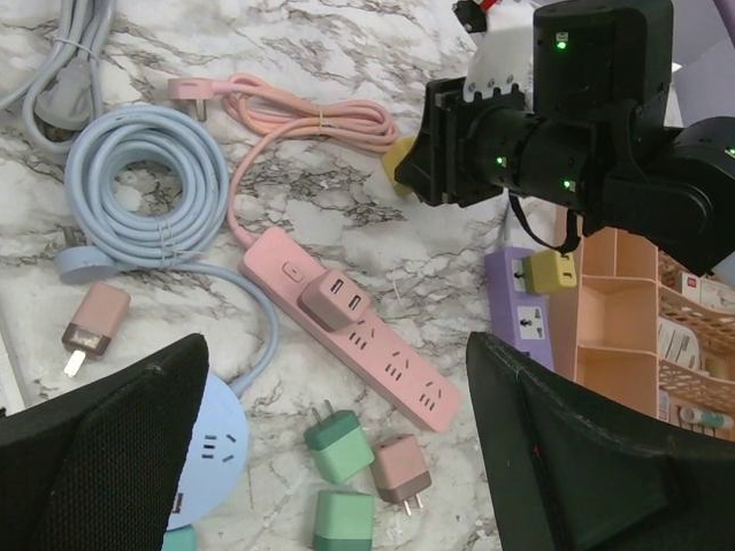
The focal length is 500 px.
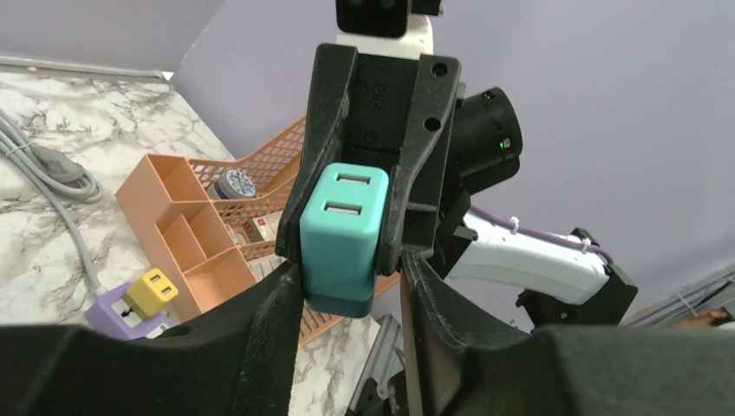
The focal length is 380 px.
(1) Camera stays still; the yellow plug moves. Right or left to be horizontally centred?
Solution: right
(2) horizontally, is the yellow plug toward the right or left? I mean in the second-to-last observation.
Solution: right
